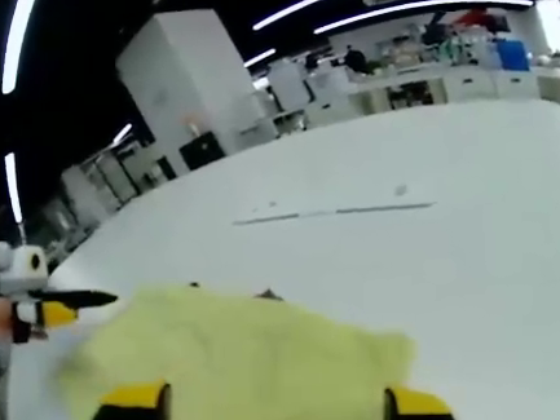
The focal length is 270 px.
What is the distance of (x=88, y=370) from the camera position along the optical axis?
22.6 cm

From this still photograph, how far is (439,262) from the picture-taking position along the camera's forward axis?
0.633 ft

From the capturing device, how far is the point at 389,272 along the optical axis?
210mm

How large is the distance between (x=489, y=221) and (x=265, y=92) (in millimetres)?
2544

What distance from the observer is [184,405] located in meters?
0.144

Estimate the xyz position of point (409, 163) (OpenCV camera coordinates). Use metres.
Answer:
(0.197, -0.078, 0.382)

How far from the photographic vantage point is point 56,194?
4043 millimetres

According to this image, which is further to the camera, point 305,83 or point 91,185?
point 91,185

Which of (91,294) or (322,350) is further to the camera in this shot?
(91,294)

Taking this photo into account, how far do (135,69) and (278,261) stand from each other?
10.806 ft

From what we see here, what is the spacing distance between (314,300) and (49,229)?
5.741 meters

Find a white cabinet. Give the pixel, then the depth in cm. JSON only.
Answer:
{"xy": [190, 76], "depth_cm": 236.8}

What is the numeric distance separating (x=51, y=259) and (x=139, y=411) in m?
4.810

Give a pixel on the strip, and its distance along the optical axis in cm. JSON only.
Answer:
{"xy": [393, 207], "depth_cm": 29.5}

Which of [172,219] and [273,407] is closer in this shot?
[273,407]

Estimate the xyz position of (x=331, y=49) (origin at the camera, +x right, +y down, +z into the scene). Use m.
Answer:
(1.084, -3.461, 4.991)

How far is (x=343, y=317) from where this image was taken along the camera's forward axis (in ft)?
0.619

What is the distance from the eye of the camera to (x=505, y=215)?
0.201 meters

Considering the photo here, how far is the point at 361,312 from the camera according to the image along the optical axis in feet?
0.610
